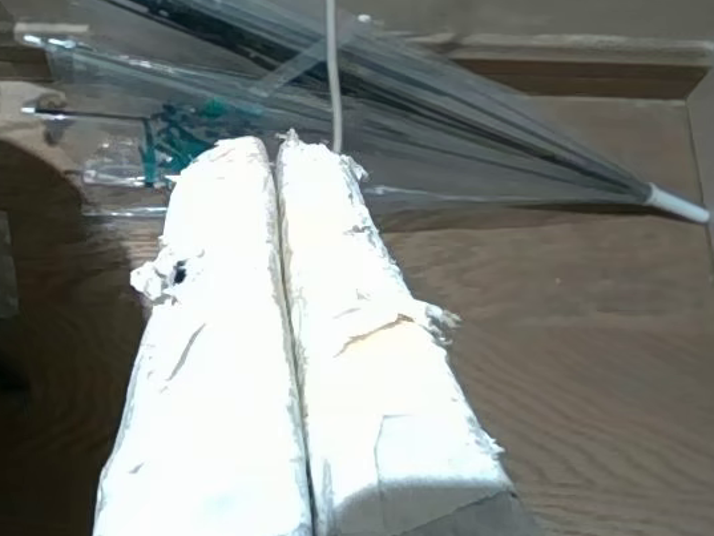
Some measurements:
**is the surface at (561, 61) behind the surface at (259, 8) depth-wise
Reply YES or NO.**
YES

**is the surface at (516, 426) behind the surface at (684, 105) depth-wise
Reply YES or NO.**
NO

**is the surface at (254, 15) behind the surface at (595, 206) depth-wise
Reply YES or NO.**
NO

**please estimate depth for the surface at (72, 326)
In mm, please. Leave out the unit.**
725

